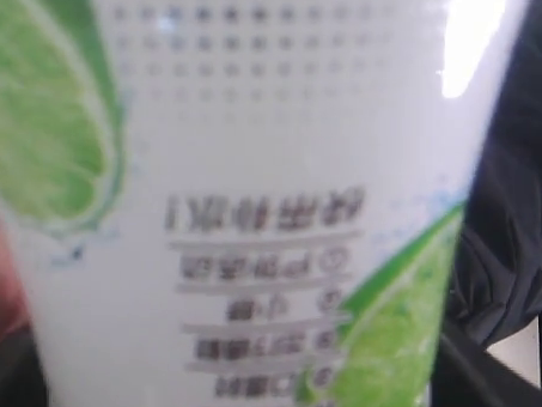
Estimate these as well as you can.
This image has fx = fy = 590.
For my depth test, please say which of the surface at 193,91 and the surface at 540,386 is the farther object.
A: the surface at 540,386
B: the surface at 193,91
A
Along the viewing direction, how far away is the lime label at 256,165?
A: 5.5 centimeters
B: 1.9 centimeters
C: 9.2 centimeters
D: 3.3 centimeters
A
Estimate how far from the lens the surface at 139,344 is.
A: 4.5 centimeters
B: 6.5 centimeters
B
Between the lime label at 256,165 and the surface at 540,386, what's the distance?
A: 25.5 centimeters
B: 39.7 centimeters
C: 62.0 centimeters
C
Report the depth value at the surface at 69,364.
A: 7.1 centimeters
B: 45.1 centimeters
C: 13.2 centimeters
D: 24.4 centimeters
A
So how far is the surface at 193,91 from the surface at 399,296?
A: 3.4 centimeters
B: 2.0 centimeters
A
